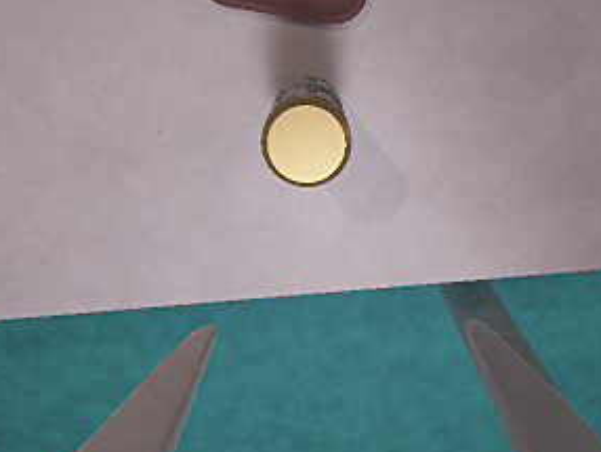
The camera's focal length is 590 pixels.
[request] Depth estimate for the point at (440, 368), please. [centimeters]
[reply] 135.0 cm
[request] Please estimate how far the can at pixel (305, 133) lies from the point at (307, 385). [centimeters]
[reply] 111.7 cm
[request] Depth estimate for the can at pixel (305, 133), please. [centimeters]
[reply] 33.9 cm
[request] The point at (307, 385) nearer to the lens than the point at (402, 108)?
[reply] no
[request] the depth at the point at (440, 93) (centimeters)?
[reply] 46.0 cm
